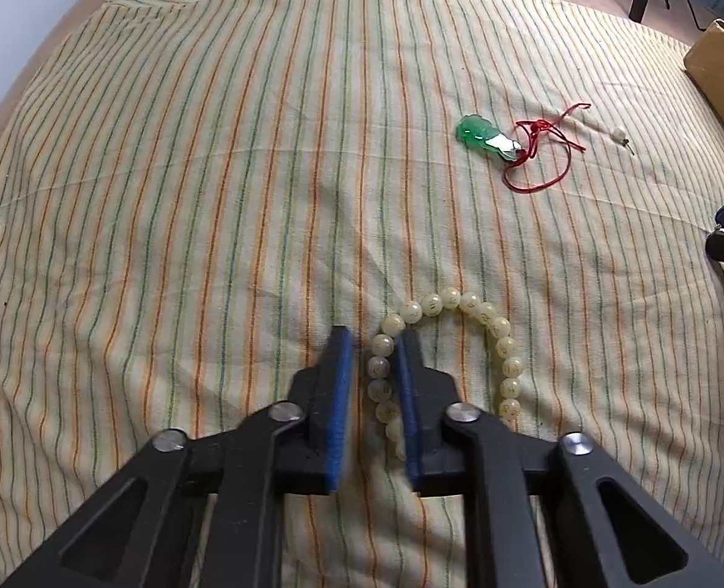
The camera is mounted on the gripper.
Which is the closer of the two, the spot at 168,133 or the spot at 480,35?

spot at 168,133

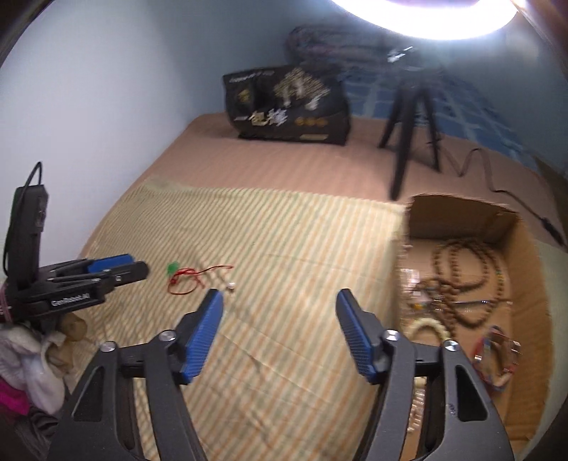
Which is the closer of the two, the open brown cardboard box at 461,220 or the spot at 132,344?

open brown cardboard box at 461,220

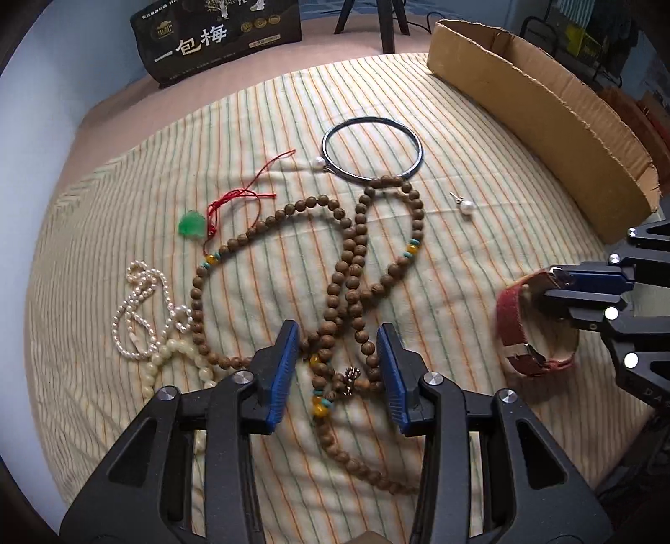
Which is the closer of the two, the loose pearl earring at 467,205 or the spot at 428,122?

loose pearl earring at 467,205

